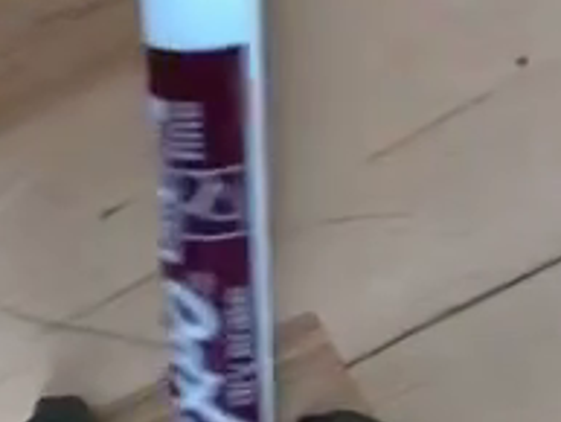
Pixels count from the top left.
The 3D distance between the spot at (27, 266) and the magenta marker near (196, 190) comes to 24 mm.
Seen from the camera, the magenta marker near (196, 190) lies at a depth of 90 mm.
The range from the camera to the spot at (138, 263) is 102 mm.
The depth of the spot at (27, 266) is 101 mm.
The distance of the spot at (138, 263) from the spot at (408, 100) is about 33 mm.
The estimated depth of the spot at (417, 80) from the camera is 95 mm.
